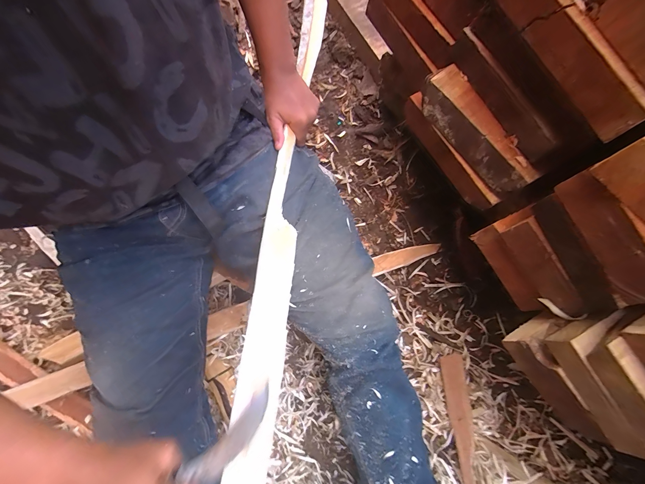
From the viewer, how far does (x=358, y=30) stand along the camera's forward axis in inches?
26.62

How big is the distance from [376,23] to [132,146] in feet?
1.474

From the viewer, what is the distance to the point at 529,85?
312 millimetres

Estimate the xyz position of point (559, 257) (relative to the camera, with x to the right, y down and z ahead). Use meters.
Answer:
(0.263, 0.017, 0.311)

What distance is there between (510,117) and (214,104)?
0.350 metres

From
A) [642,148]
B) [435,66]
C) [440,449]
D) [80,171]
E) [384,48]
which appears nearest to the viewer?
[642,148]

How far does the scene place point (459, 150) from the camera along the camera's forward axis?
39.9 centimetres

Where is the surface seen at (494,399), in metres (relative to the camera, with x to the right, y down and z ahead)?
(0.341, 0.314, 0.557)

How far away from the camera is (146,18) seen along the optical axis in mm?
202

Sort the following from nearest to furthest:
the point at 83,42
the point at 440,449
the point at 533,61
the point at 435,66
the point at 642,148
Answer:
the point at 83,42
the point at 642,148
the point at 533,61
the point at 435,66
the point at 440,449

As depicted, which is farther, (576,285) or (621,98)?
(576,285)

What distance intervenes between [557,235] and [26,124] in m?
0.487

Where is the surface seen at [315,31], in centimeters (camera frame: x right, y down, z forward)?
(-1.5, -44.0, 58.7)

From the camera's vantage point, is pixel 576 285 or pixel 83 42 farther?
pixel 576 285

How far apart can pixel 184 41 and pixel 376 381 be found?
44.5 cm

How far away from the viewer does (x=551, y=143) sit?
1.023 ft

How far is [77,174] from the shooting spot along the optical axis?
10.10 inches

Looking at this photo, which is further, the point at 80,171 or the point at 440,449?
the point at 440,449

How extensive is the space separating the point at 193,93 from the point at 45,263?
2.235 feet

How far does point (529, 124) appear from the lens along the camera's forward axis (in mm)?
326

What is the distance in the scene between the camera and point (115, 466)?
253 millimetres

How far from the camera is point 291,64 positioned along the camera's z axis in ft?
1.378

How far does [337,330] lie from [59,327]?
24.80 inches
